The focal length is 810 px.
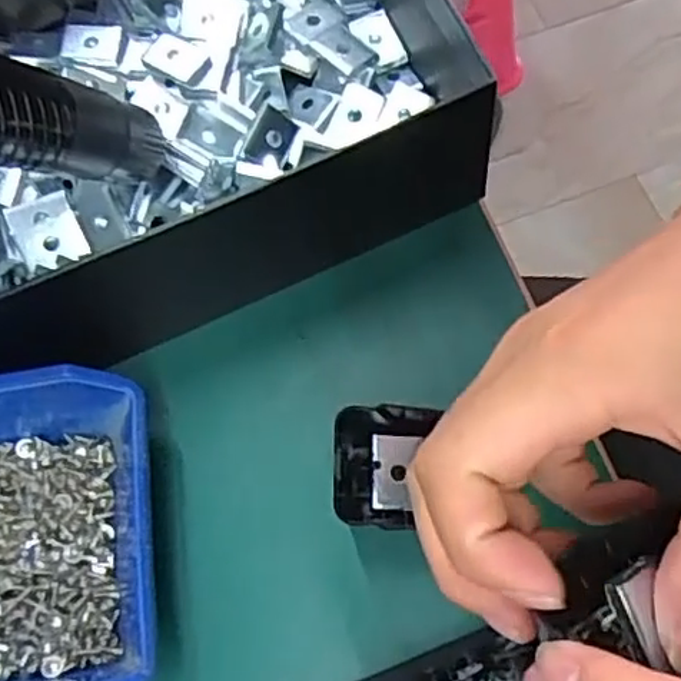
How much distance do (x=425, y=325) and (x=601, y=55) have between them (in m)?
1.058

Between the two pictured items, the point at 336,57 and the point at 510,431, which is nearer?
the point at 510,431

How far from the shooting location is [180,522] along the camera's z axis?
0.334 meters

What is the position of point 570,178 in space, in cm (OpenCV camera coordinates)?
(34.7, -24.5, 119.1)

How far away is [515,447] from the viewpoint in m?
0.183

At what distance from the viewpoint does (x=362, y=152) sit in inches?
11.34

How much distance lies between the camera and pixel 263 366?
35.3 centimetres

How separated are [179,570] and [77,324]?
0.344 ft

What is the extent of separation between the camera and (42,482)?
1.085 feet

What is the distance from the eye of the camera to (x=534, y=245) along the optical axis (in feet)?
3.852

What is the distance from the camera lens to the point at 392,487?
30.9 centimetres

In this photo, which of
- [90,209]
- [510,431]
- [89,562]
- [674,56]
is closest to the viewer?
[510,431]

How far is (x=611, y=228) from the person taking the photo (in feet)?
3.852

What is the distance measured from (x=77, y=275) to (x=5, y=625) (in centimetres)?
13.7

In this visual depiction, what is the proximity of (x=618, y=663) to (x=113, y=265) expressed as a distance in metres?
0.204

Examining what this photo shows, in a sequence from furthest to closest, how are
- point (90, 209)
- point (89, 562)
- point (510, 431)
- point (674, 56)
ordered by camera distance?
point (674, 56)
point (90, 209)
point (89, 562)
point (510, 431)

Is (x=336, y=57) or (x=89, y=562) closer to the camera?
(x=89, y=562)

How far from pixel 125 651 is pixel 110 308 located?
0.124 m

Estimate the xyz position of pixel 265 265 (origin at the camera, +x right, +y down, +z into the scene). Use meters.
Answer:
(-0.031, -0.032, 0.342)

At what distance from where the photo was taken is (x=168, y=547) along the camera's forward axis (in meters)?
0.333

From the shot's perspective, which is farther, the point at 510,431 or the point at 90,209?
the point at 90,209

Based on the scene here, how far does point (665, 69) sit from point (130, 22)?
1.071m

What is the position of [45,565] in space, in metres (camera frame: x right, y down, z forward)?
(-0.111, 0.085, 0.320)
